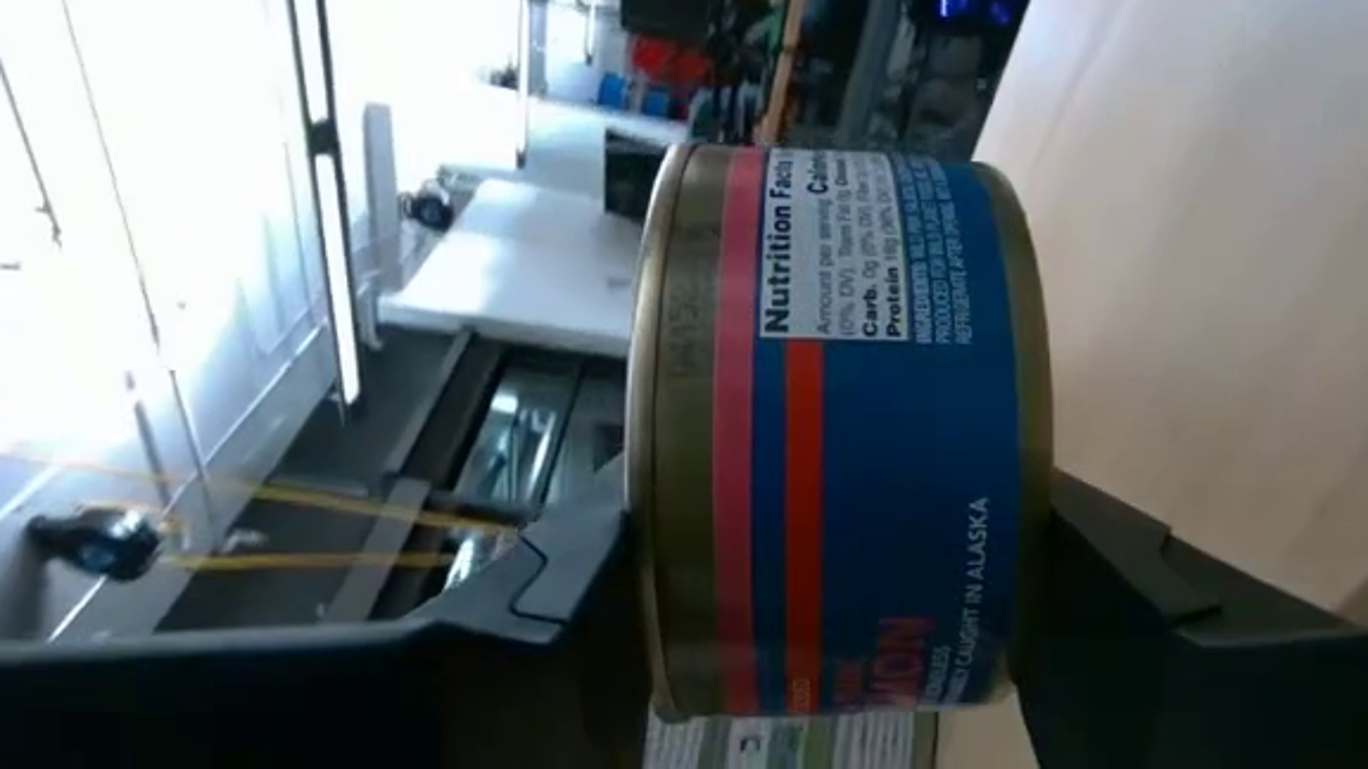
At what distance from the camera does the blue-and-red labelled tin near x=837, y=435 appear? It's about 7.8 cm away.
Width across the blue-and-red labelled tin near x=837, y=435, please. roughly 4.4 cm
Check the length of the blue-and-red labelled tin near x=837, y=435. Around 6.7 cm, longest side.
